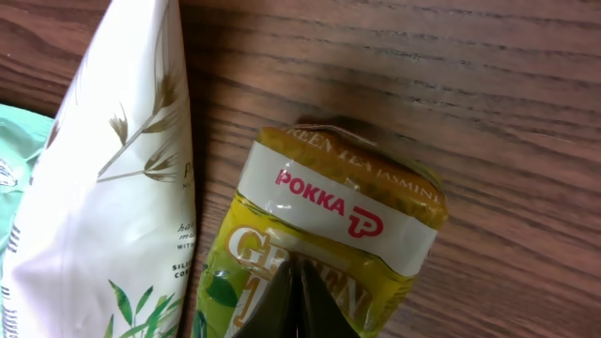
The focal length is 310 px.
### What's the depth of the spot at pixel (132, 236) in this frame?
Approximately 10.5 cm.

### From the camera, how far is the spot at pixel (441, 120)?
Depth: 10.8 cm.

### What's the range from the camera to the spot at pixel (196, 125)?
It's 12.5 cm away.

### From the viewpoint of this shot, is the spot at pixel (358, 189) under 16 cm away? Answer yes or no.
Yes

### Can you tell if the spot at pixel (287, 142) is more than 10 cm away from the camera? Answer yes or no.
No

